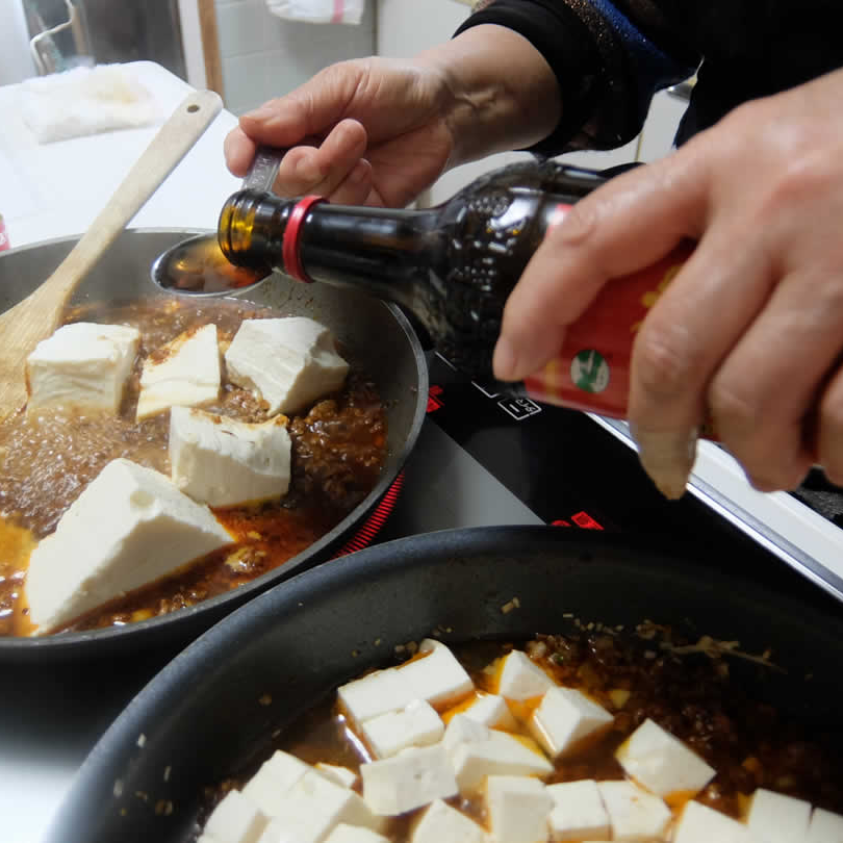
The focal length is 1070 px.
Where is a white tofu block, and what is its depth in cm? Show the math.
Pixel: (116, 542)
Endpoints: (28, 595), (189, 500)
Size in pixels = sqrt((189 - 28)^2 + (595 - 500)^2) = 187 px
Actual size ≈ 8.2 cm
Depth = focal length * actual size / size in pixels = 1070 * 8.2 / 187 = 46.9 cm
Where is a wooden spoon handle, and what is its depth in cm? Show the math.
Pixel: (136, 187)
Endpoints: (51, 296), (213, 94)
Size in pixels = sqrt((213 - 51)^2 + (296 - 94)^2) = 259 px
Actual size ≈ 16.0 cm
Depth = focal length * actual size / size in pixels = 1070 * 16.0 / 259 = 66.1 cm
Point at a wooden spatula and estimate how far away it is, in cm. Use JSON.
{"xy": [58, 289], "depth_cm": 63.1}
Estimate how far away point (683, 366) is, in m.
0.344
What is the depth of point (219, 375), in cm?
60.0
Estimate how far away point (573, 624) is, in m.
0.448
